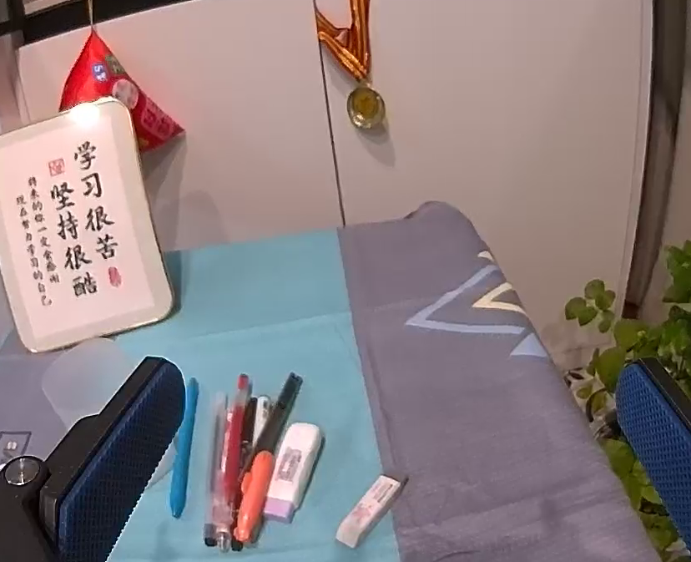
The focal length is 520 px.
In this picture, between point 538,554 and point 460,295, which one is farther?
point 460,295

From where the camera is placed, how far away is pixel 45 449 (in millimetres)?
383

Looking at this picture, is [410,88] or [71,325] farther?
[410,88]

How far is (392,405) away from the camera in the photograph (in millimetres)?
396

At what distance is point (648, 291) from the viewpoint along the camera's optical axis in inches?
37.32

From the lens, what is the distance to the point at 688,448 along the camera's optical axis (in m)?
0.07

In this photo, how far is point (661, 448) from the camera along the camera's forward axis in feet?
0.27

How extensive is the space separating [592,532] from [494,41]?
0.66 m

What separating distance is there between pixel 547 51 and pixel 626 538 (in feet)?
2.22

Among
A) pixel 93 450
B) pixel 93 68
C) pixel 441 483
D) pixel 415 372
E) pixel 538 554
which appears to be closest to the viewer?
pixel 93 450

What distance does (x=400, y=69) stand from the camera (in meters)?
0.70

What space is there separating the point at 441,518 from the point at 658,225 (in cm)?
81.7

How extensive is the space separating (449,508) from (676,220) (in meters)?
0.80

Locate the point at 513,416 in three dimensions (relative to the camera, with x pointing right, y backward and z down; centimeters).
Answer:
(12.3, -36.3, 10.4)

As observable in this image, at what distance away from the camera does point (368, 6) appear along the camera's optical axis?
2.139 feet

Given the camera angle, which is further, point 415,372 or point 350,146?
point 350,146

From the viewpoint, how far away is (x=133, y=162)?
0.50 meters

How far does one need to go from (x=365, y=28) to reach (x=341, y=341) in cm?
45.8

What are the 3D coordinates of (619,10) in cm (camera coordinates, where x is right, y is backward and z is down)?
(42.4, -63.6, -41.4)

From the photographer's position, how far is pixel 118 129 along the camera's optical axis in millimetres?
493

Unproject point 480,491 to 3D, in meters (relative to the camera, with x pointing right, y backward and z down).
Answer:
(0.085, -0.315, 0.142)

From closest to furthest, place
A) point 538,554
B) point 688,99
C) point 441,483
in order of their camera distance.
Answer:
point 538,554 → point 441,483 → point 688,99

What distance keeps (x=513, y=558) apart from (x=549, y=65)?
2.256 feet
